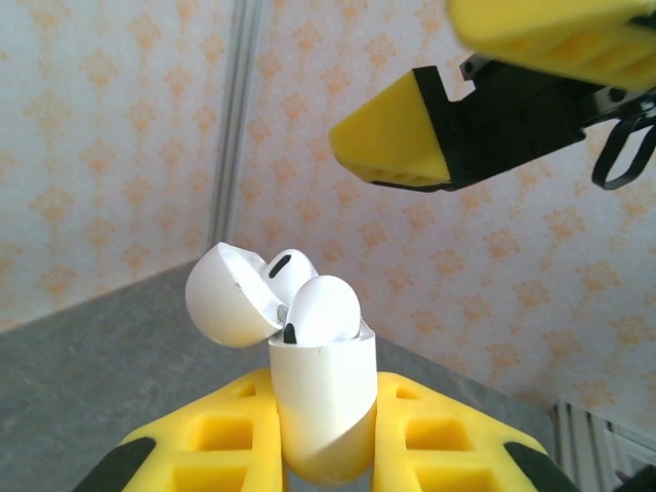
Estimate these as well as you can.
Along the viewing direction, how far away is point <620, 349>? Use inches.
23.9
Give the 3D distance separating point <312, 350> and point <16, 357>. Use inches.
23.4
How do point <16, 357> and point <497, 412> compare, which is closer to the camera?
point <16, 357>
Roughly how far is point <146, 475> from point <497, 412> in the actual scene? Use inches.
25.7
For this image, determine the depth of point <312, 350>. Use inches.
2.8
how far away is point <461, 319> from the camera in this shot
Use inches.
27.9
depth from camera for point <146, 475>
Use inches.
2.4
